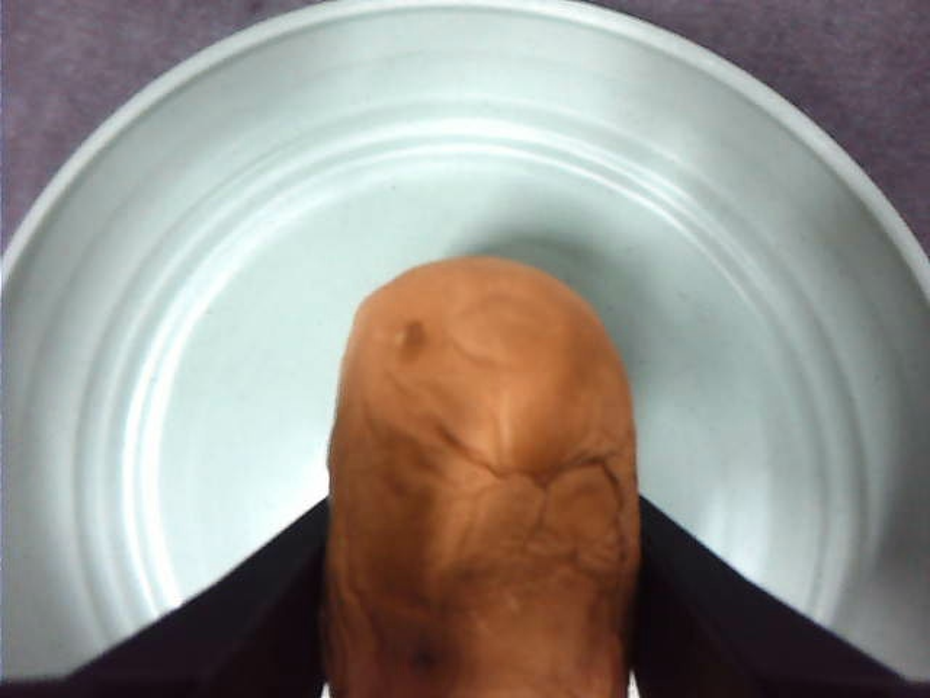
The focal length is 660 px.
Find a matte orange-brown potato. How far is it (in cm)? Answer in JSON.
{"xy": [483, 551], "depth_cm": 8.4}
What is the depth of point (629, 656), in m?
0.09
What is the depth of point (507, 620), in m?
0.08
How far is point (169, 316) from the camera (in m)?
0.14
